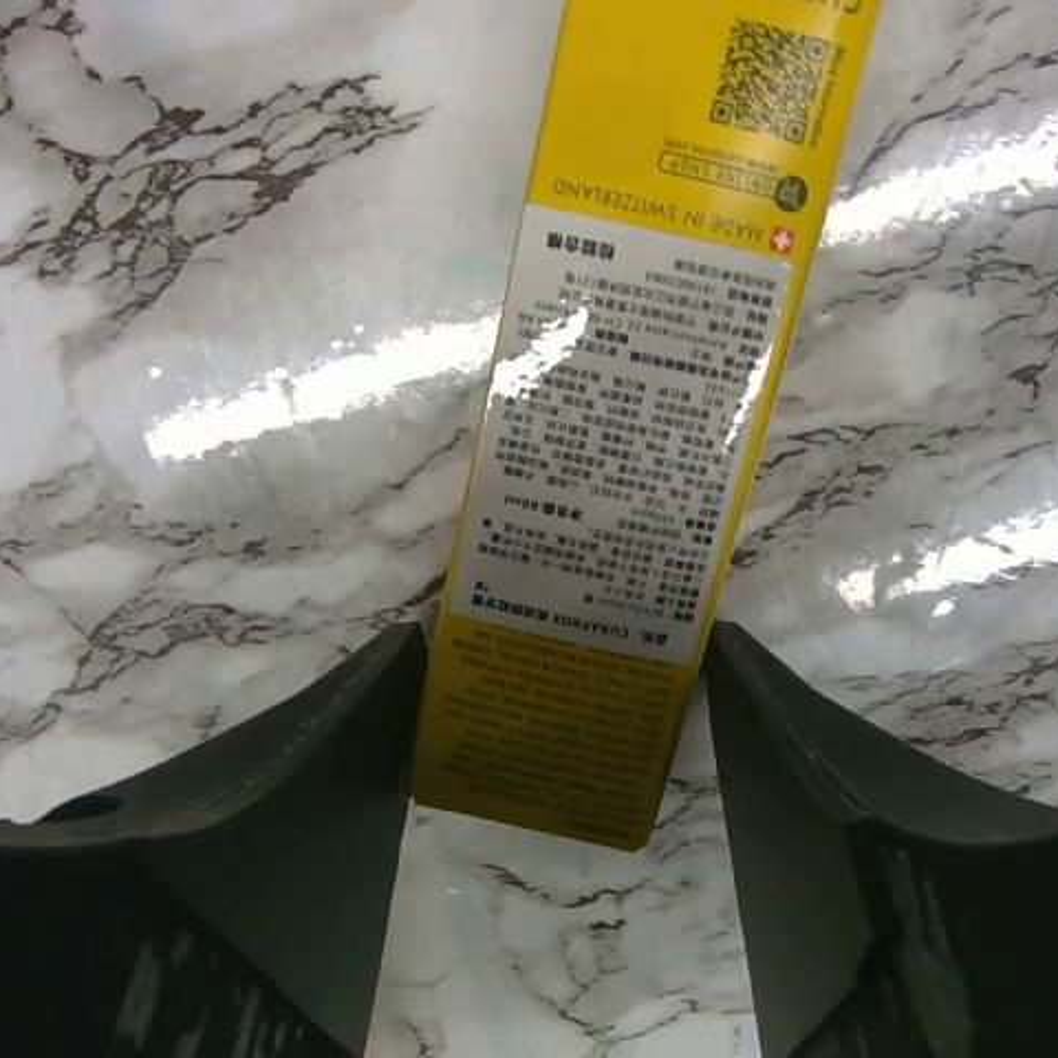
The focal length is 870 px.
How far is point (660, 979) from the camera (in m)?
0.168
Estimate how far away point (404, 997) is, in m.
0.173
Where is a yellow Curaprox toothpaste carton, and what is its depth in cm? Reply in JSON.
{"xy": [693, 131], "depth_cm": 10.0}
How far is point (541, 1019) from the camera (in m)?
0.172
